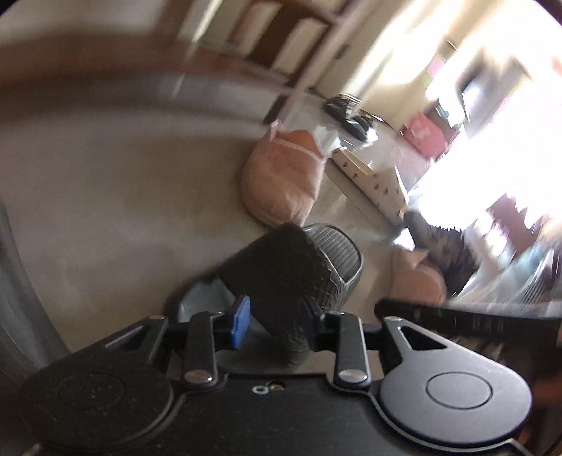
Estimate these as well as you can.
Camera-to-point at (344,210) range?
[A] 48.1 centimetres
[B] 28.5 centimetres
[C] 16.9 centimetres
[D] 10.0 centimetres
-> A
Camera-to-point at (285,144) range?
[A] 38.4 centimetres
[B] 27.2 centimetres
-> A
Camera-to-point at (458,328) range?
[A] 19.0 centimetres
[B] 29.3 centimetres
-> A
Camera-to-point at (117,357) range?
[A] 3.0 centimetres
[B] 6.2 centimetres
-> B
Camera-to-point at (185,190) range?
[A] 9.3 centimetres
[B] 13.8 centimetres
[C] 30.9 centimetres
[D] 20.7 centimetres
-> C
